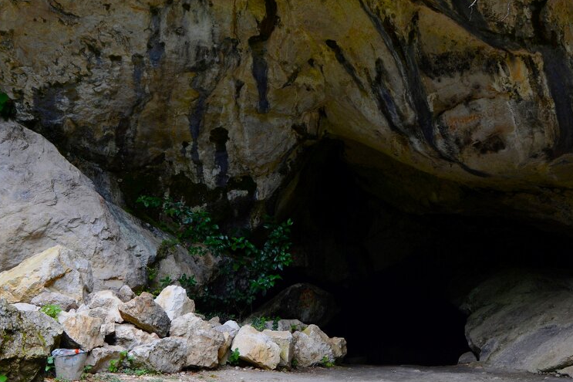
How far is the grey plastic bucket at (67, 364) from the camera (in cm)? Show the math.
Edges: (52, 356), (87, 356)
Physical size: about 29.2 cm
Size in the image = 87 - 52 = 35 px
Focal length: about 660 px
Distance from the camera = focal length * physical size / size in the image = 660 * 29.2 / 35 = 550.6 cm
